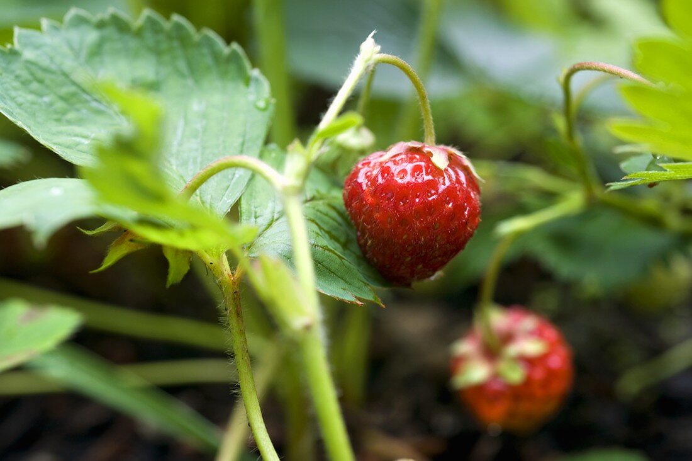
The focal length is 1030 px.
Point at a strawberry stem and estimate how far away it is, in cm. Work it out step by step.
Location: (489, 293)
Endpoints: (484, 343), (505, 236)
Apparent size = √((505 - 484)² + (343 - 236)²) = 109 px
Actual size ≈ 1.9 cm
Depth = focal length × actual size / apparent size = 1030 × 1.9 / 109 = 18.0 cm
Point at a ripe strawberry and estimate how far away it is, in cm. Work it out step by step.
Location: (412, 208)
Endpoints: (387, 279), (436, 145)
Apparent size = √((436 - 387)² + (279 - 145)²) = 143 px
Actual size ≈ 1.7 cm
Depth = focal length × actual size / apparent size = 1030 × 1.7 / 143 = 12.2 cm
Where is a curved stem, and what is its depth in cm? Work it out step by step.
Location: (571, 114)
Endpoints: (587, 193), (596, 63)
Apparent size = √((596 - 587)² + (193 - 63)²) = 130 px
Actual size ≈ 1.9 cm
Depth = focal length × actual size / apparent size = 1030 × 1.9 / 130 = 15.1 cm
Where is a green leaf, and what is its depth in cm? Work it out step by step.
Location: (125, 394)
Endpoints: (43, 354), (218, 439)
Apparent size = √((218 - 43)² + (439 - 354)²) = 195 px
Actual size ≈ 3.5 cm
Depth = focal length × actual size / apparent size = 1030 × 3.5 / 195 = 18.5 cm
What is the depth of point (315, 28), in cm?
24.7
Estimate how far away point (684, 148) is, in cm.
11.2
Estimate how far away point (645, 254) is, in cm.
20.7
